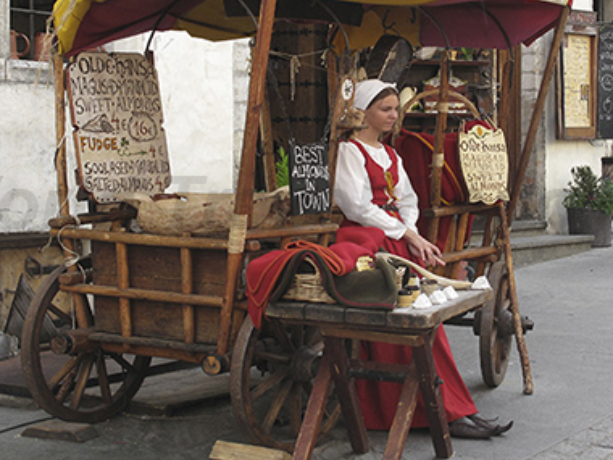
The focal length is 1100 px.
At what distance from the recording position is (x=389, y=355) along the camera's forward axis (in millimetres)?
5302

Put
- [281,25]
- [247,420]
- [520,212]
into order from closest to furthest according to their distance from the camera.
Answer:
[247,420] → [281,25] → [520,212]

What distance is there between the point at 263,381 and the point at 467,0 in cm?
242

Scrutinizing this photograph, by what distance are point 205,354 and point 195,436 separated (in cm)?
64

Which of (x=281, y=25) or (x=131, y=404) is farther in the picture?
(x=281, y=25)

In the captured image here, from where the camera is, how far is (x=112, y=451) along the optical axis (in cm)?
492

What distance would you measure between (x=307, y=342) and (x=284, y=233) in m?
0.58

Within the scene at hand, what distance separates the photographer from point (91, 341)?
5110 mm

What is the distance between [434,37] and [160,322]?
255cm

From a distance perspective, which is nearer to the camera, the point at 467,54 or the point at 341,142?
the point at 341,142

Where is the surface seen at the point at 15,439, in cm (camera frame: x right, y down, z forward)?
(-135, 97, 511)

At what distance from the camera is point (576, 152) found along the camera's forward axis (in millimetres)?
12542

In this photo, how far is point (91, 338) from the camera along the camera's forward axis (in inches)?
199

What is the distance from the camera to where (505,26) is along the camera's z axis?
6.23 metres

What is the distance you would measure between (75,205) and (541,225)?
635cm

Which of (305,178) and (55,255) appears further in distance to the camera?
(55,255)

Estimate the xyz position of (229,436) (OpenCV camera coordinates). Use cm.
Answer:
(-36, 97, 516)

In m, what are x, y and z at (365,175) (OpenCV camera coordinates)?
(0.29, -0.27, 5.36)

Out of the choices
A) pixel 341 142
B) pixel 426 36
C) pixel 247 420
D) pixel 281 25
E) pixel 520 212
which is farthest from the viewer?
pixel 520 212

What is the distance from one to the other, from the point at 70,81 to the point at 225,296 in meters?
1.47

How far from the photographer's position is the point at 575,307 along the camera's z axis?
879 cm

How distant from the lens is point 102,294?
5.00 m

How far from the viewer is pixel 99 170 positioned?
5.36 m
